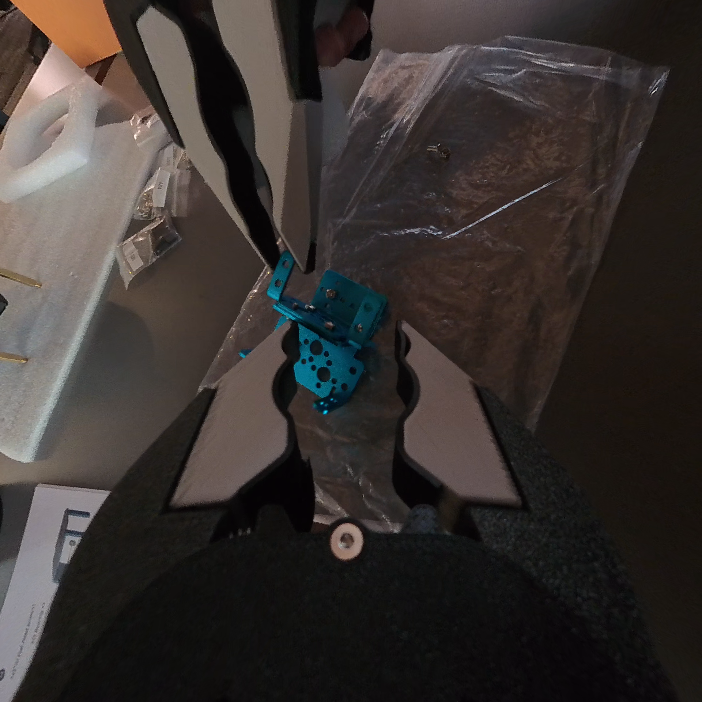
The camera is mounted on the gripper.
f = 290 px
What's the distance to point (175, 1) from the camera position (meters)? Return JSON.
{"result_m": 0.108}
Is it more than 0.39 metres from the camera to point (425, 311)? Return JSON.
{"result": false}
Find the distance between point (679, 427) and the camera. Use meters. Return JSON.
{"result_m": 0.115}
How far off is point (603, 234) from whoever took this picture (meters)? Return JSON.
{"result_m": 0.140}
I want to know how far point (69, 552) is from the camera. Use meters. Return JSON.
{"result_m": 0.183}
